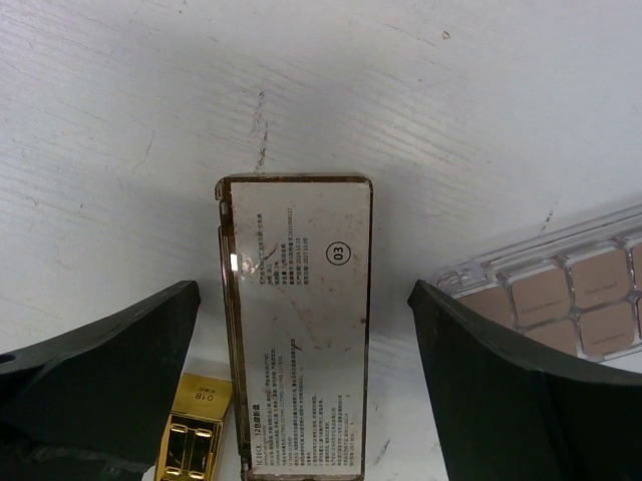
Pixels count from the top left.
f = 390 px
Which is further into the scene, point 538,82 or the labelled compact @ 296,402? Probably the labelled compact @ 296,402.
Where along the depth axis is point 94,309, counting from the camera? It's roughly 15.1 centimeters from the lens.
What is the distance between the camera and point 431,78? That's 12.7 centimeters.
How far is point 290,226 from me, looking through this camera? It's about 13.0 centimeters away.
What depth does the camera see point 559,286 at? Looks like 14.1 centimeters.
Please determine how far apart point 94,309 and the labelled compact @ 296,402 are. Roughly 8.6 centimeters in a straight line.
